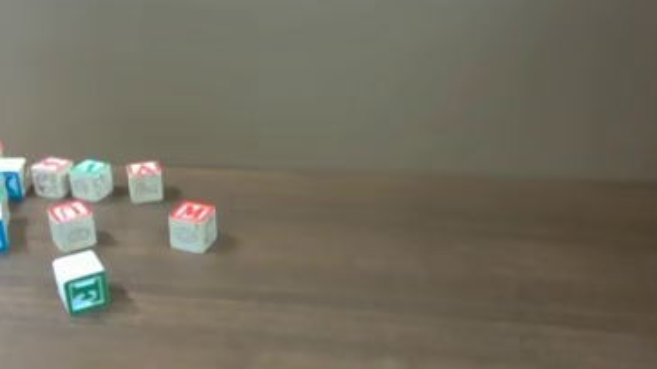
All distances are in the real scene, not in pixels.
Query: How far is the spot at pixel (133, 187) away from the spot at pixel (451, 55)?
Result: around 33.4 cm
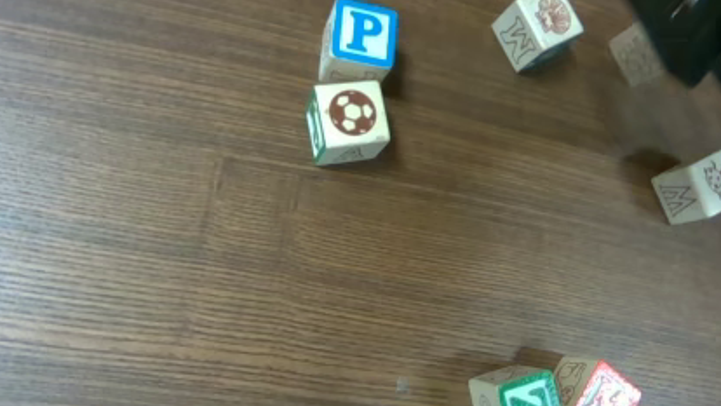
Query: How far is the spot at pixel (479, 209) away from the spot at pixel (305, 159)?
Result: around 9.4 cm
